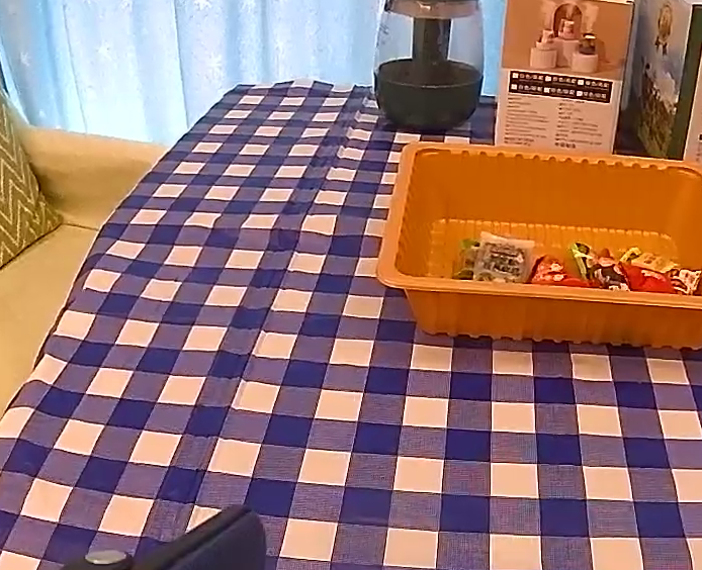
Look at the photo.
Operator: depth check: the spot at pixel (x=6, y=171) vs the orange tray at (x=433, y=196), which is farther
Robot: Looks like the spot at pixel (x=6, y=171).
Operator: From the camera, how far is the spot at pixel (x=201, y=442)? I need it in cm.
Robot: Around 46.4 cm.
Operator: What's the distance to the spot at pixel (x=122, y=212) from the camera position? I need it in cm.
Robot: 71.1 cm or so.
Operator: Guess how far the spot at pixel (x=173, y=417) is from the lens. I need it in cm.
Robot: I'd estimate 48.4 cm.
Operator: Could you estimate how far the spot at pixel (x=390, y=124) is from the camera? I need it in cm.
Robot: Roughly 88.2 cm.
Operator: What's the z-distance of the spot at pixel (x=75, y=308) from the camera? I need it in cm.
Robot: Roughly 58.3 cm.
